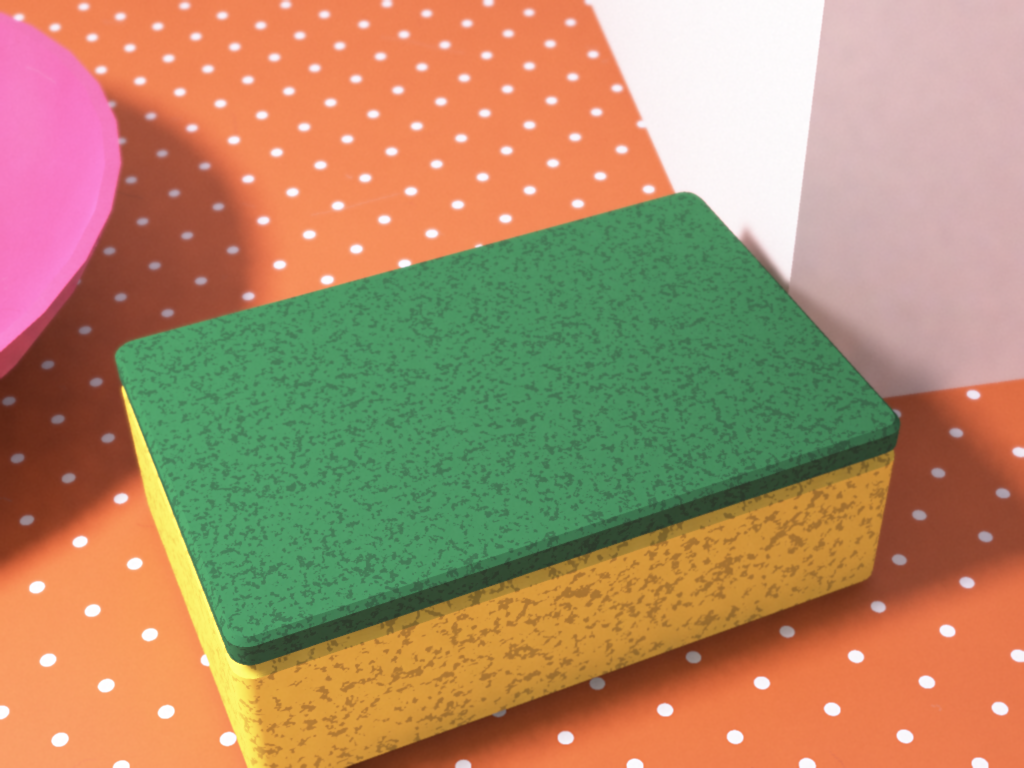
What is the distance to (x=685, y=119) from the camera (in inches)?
14.12

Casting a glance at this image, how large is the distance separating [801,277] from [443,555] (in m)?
0.09

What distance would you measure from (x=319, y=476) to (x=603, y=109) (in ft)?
0.57

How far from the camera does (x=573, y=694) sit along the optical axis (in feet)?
0.89

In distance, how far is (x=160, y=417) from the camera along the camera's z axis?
0.27 m

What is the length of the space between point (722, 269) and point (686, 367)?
0.03 meters

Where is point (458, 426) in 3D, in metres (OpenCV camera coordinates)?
(-0.008, 0.007, 0.265)

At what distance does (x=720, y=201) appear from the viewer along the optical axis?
339mm

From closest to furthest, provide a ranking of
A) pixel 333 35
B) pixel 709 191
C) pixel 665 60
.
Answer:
pixel 709 191, pixel 665 60, pixel 333 35

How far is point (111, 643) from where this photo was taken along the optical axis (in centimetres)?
28.1

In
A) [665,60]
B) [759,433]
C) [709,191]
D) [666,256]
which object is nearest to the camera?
[759,433]

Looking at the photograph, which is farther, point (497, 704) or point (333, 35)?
point (333, 35)

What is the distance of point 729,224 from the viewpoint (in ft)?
1.10

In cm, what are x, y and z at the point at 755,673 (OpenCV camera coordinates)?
(4.0, 4.7, 27.4)

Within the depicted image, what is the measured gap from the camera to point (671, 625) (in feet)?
0.89

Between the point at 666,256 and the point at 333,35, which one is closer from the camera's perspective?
the point at 666,256

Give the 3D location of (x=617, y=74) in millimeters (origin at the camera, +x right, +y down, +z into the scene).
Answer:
(26, -77, 414)

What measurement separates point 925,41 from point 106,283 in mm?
177

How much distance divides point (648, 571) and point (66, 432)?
0.406 ft

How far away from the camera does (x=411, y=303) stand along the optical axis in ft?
0.95

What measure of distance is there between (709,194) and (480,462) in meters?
0.11

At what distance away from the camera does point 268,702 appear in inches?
9.54
